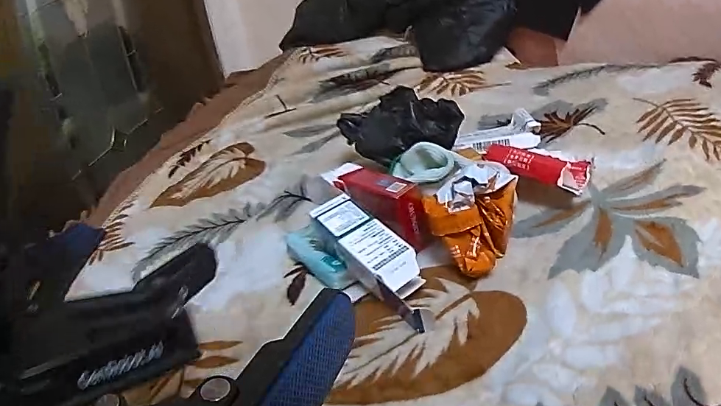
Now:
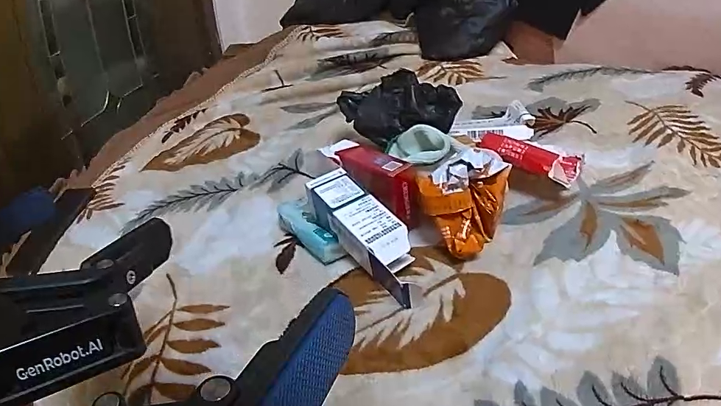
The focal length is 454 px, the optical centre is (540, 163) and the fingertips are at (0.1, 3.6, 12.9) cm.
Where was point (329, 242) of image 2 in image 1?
[338, 269]
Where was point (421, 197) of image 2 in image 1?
[428, 217]
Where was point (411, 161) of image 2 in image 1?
[415, 180]
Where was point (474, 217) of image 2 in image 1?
[483, 234]
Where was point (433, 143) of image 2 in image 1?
[436, 160]
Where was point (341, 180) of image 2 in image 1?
[345, 206]
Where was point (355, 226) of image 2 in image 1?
[362, 253]
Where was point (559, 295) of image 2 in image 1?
[576, 309]
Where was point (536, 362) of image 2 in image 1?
[556, 382]
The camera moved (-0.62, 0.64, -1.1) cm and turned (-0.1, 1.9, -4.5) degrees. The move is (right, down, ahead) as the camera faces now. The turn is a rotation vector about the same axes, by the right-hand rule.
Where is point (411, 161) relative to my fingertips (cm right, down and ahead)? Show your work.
Match in image 1: (415, 180)
Lens distortion: small
Corrected for the turn = (415, 180) rotated by (0.1, -1.9, 4.5) degrees = (398, 169)
Shift in x = 398 - 411 = -13 px
Pixels from centre = 398 - 540 = -142 px
Depth = (focal length * move right - pixels from centre * move ahead) / shift = (454 * (-0.62) - (-142) * (-1.1)) / (-13) = (-281.48 - 156.2) / (-13) = -437.68 / (-13) = 33.7 cm
Right of the camera: about -9.9 cm
Down from the camera: about -0.2 cm
Offset = (right, down, depth) - fingertips = (-9.9, -0.2, 33.7) - (0.1, 3.6, 12.9) = (-10.0, -3.8, 20.8) cm
Is that point where the fingertips would close? no
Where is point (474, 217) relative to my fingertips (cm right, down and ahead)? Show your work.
Match in image 1: (483, 234)
Lens distortion: small
Corrected for the turn = (483, 234) rotated by (0.1, -1.9, 4.5) degrees = (462, 228)
Shift in x = 462 - 474 = -12 px
Pixels from centre = 462 - 540 = -78 px
Depth = (focal length * move right - pixels from centre * move ahead) / shift = (454 * (-0.62) - (-78) * (-1.1)) / (-12) = (-281.48 - 85.8) / (-12) = -367.28 / (-12) = 30.6 cm
Right of the camera = (x - centre x) * depth / focal length = (474 - 540) * 30.6 / 454 = -4.4 cm
Down from the camera = (y - centre y) * depth / focal length = (217 - 163) * 30.6 / 454 = 3.6 cm
Offset = (right, down, depth) - fingertips = (-4.4, 3.6, 30.6) - (0.1, 3.6, 12.9) = (-4.5, 0.0, 17.7) cm
Is that point where the fingertips would close? no
